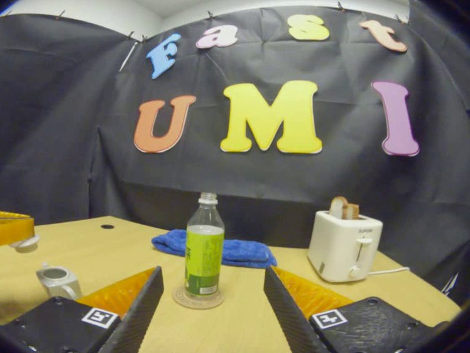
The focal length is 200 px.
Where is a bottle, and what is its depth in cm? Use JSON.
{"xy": [205, 226], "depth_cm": 30.4}
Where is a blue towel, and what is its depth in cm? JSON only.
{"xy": [249, 254], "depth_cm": 51.0}
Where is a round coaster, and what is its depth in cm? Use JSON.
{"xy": [191, 301], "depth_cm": 30.0}
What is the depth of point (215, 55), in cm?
81.8
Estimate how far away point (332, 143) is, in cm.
56.6
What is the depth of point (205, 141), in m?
0.76
